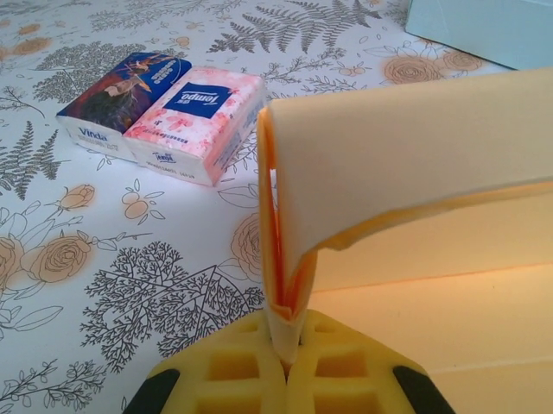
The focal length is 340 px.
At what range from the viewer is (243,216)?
177mm

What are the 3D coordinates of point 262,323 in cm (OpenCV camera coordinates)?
(-0.4, 2.9, 8.3)

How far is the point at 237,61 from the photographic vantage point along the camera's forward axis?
26.8cm

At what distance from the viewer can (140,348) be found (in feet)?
0.458

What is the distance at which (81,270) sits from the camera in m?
0.164

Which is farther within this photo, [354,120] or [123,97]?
[123,97]

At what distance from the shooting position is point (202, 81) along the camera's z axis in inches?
8.00

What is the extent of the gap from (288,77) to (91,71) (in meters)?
0.163

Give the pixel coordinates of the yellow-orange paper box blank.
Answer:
(415, 164)

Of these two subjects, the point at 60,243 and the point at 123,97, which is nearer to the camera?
the point at 60,243

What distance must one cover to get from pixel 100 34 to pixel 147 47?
0.194 ft

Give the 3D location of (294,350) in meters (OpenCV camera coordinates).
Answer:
(0.003, 0.029, 0.069)

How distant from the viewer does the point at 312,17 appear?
1.003 feet

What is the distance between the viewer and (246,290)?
0.152m

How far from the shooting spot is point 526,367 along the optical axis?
122mm

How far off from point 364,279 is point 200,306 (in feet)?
0.237

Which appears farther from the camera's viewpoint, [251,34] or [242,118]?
[251,34]
